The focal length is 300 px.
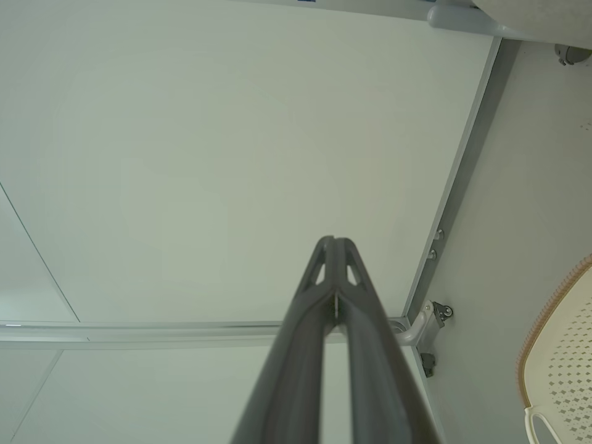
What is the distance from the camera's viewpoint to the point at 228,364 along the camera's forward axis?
1001 mm

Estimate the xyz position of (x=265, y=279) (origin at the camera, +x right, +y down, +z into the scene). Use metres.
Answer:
(-0.103, 0.195, 1.033)

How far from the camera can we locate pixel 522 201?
2.101 ft

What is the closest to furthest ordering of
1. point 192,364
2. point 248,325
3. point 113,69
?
point 113,69
point 192,364
point 248,325

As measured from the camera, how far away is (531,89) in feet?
2.037

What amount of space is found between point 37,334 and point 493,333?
4.950 feet

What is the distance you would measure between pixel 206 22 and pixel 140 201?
18.83 inches

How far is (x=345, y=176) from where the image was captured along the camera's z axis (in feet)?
2.712

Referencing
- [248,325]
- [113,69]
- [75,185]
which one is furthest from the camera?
[248,325]

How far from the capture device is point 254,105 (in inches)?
29.01

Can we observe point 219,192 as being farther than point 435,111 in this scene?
Yes

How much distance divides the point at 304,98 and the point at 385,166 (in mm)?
273

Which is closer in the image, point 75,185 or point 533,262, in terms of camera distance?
point 533,262

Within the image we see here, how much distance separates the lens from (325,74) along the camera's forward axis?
27.42 inches

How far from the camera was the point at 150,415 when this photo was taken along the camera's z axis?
0.869 metres

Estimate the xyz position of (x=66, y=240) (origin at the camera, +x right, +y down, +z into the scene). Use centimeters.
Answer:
(-67.7, 5.7, 93.9)

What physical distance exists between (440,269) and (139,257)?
3.276 ft

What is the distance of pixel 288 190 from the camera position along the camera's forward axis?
85.1 centimetres

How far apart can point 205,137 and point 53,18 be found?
1.170ft

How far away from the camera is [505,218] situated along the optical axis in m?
0.691

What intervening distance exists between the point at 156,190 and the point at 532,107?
937mm

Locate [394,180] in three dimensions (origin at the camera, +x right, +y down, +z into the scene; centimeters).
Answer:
(27.8, -11.7, 83.3)

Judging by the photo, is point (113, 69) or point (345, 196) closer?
point (113, 69)
